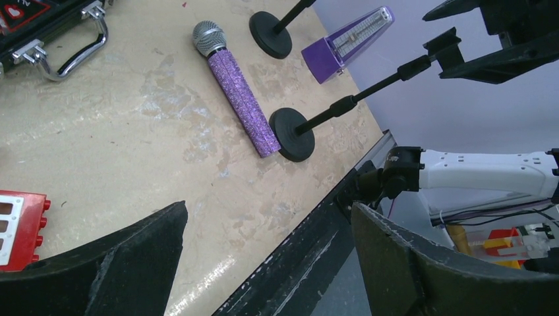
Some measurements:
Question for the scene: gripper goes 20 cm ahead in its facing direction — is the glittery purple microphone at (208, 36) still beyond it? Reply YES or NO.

YES

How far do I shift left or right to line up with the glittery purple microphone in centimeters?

That's 10.8 cm to the left.

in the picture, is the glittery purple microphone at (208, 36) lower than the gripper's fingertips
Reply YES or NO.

NO.

